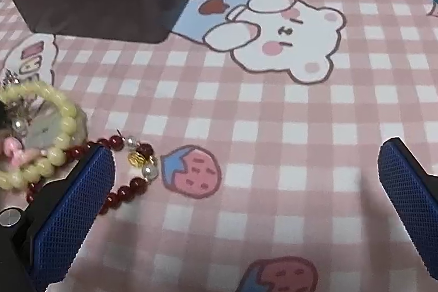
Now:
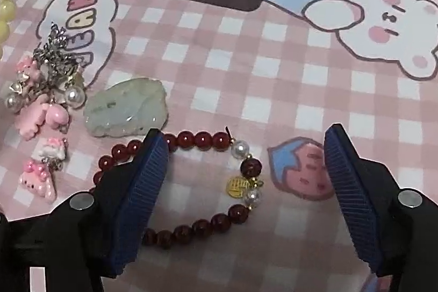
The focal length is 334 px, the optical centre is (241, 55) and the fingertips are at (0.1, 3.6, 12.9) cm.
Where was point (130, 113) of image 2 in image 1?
[57, 135]
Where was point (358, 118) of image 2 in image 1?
[242, 125]
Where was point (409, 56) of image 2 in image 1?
[301, 63]
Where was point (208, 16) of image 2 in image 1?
[125, 52]
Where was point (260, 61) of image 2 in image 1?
[162, 84]
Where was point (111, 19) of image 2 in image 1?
[52, 62]
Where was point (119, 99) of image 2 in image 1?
[50, 125]
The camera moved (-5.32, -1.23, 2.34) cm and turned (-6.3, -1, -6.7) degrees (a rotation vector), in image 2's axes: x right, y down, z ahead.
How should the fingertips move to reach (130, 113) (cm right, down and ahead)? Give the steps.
Same point in image 1: (57, 135)
Lens distortion: too large to triangulate
Depth ≈ 14.5 cm
Right of the camera ≈ -5.1 cm
Down from the camera ≈ 2.6 cm
From the fingertips = (right, down, depth) - fingertips = (-5.1, 2.6, 14.5) - (0.1, 3.6, 12.9) = (-5.2, -1.0, 1.6) cm
Between the fingers? no
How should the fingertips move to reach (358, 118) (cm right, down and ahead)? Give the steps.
Same point in image 1: (242, 125)
Lens distortion: small
With the camera's turn undone = (242, 125) rotated by (6.3, 1, 6.7) degrees = (242, 87)
Parallax in x = 242 - 358 = -116 px
Pixels from centre = 242 - 241 = 1 px
Depth = (focal length · move right - pixels from centre · move ahead) / parallax = (334 · (-5.32) - 1 · 2.34) / (-116) = (-1776.88 - 2.34) / (-116) = -1779.22 / (-116) = 15.3 cm
Right of the camera ≈ 5.7 cm
Down from the camera ≈ 3.0 cm
From the fingertips = (right, down, depth) - fingertips = (5.7, 3.0, 15.3) - (0.1, 3.6, 12.9) = (5.6, -0.6, 2.4) cm
Between the fingers? no
